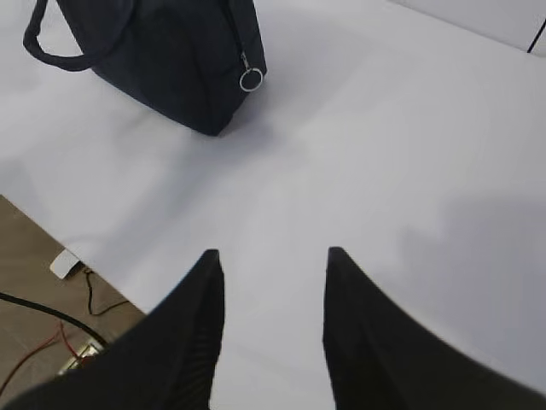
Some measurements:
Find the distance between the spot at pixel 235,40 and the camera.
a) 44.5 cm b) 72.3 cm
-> a
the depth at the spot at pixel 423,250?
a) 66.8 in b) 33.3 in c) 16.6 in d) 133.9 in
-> c
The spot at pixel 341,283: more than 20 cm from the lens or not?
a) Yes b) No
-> b
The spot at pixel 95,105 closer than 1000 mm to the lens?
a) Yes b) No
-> a
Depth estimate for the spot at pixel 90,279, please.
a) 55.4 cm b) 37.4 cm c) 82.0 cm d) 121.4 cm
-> d
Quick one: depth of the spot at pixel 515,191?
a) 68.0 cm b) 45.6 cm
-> b
